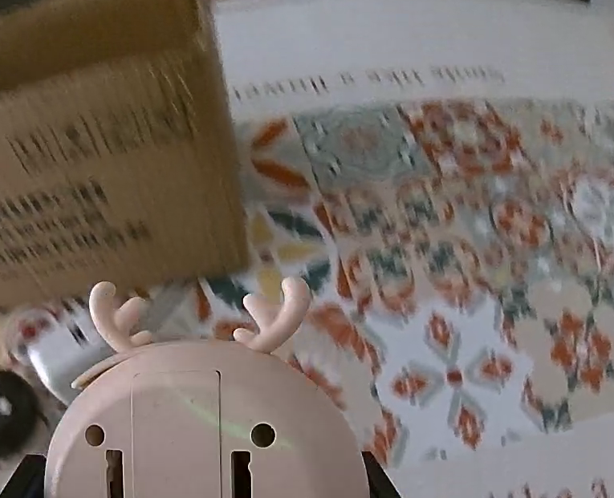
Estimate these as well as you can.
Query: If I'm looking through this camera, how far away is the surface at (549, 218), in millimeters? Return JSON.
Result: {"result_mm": 337}
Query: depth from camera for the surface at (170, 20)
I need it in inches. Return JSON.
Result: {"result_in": 11.8}
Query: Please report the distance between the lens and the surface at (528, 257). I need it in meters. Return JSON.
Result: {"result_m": 0.313}
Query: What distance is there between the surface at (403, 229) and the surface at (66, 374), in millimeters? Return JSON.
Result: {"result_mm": 225}
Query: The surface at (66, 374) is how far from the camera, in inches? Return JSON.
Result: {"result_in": 8.5}
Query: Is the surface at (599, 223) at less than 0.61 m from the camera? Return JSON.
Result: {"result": true}
